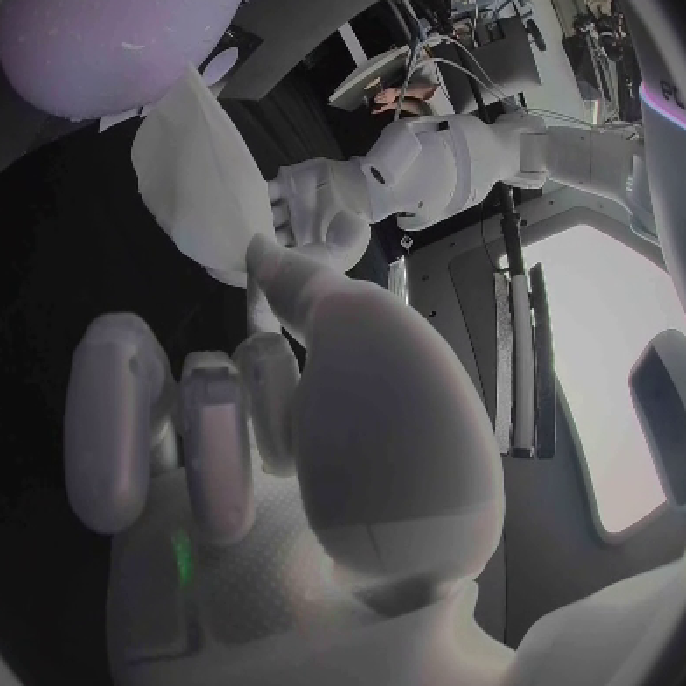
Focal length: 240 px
Q: Camera-to-spot at 443,277 range in centimetres? Just the number.
A: 251.6
Q: Determine whether the spot at 482,272 is located at a distance greater than 500 centimetres from the camera. Reply YES or NO.
A: NO
Q: Please tell me whether the spot at 256,123 or the spot at 506,436 is farther from the camera.
A: spot at 256,123
Q: What's the distance between the spot at 517,326 and the spot at 443,277 in centimetres? Just the number.
A: 222.8
Q: Which one is more distant from the lens: the spot at 132,273 or the spot at 517,326?
A: spot at 517,326
Q: How distant is the spot at 132,273 from the spot at 482,272 in centimetres? Just the number.
A: 270.2
